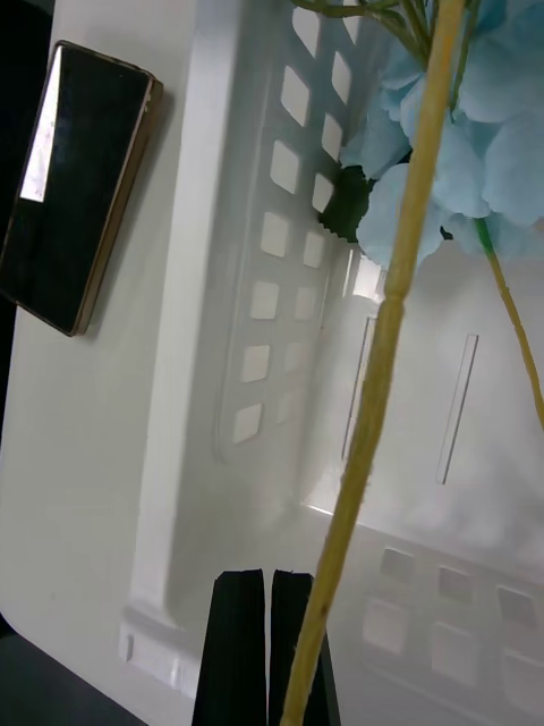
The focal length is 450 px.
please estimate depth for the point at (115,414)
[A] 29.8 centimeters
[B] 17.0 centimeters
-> A
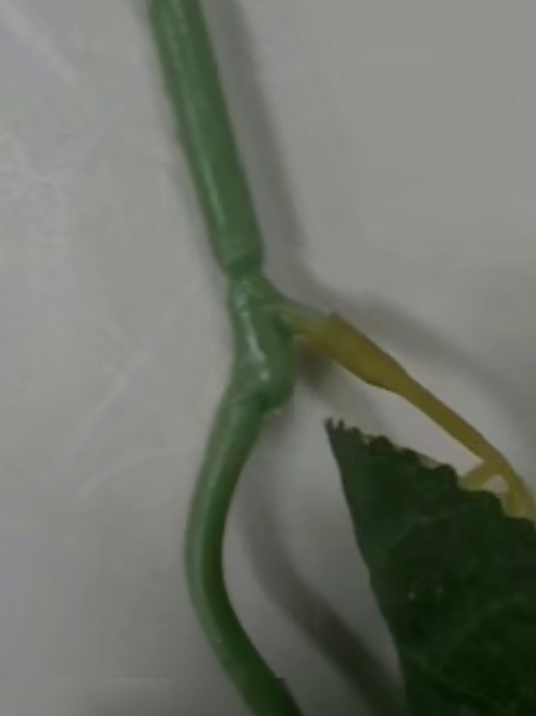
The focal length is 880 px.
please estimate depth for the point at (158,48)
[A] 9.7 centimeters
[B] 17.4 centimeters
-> A
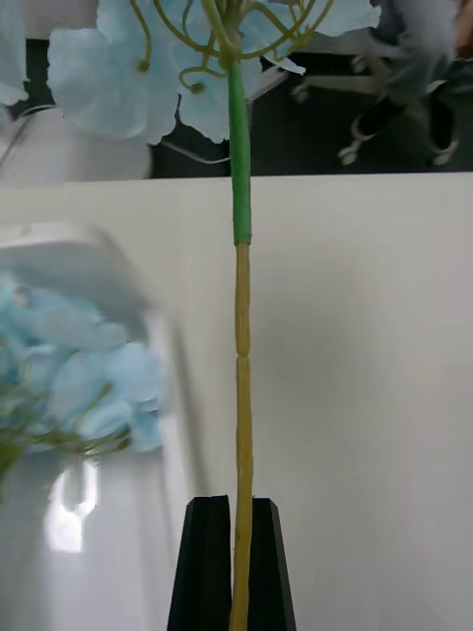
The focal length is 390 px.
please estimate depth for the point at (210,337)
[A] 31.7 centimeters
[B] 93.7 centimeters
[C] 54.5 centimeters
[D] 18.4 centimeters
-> A
